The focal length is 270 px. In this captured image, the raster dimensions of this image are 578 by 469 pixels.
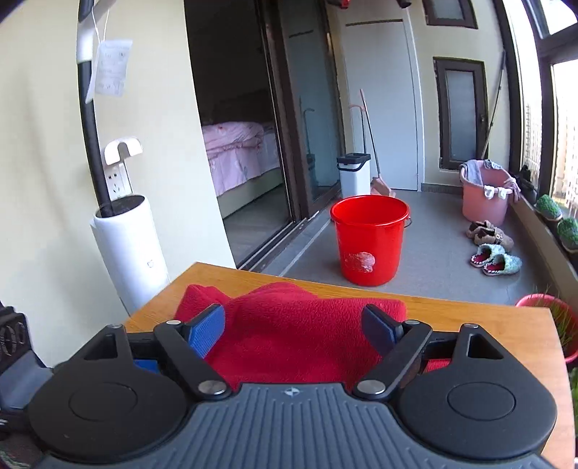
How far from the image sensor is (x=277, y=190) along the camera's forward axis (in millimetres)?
2508

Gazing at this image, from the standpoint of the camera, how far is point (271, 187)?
2438 mm

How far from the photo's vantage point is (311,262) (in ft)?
4.620

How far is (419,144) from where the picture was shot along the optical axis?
1942 millimetres

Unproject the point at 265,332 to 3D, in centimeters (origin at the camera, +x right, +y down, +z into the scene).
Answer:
(-2.1, 7.0, 20.8)

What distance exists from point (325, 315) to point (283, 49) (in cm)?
157.1

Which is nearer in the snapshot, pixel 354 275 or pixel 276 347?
pixel 276 347

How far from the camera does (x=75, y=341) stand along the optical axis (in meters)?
0.479

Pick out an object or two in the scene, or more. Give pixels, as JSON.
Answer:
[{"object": "wooden worktop", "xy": [469, 318]}]

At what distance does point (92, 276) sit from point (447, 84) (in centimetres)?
243.6

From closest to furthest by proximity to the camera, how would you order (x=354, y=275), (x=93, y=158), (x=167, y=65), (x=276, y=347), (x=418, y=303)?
(x=276, y=347) → (x=418, y=303) → (x=93, y=158) → (x=167, y=65) → (x=354, y=275)

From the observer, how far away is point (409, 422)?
4.5 cm

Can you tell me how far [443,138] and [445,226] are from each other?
86.0 centimetres

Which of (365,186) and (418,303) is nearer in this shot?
(418,303)

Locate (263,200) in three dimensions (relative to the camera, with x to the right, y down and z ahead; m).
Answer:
(-0.242, -0.390, 2.315)

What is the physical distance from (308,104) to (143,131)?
1803 millimetres

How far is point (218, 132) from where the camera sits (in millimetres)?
1627

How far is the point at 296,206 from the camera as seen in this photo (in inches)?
66.83
